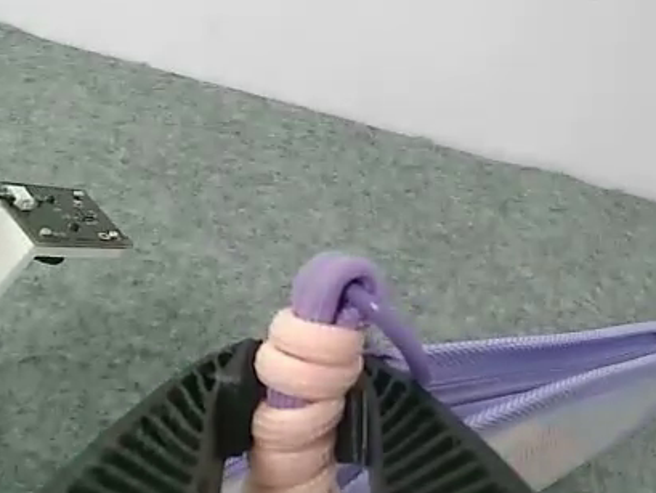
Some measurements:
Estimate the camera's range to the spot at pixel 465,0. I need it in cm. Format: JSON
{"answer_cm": 44.4}

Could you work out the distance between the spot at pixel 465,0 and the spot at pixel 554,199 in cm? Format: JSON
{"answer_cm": 14.1}

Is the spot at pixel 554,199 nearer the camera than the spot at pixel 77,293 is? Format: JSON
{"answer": false}

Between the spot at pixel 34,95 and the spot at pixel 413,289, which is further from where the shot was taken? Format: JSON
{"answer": "spot at pixel 34,95"}

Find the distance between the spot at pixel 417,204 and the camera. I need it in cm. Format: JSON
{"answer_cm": 45.3}

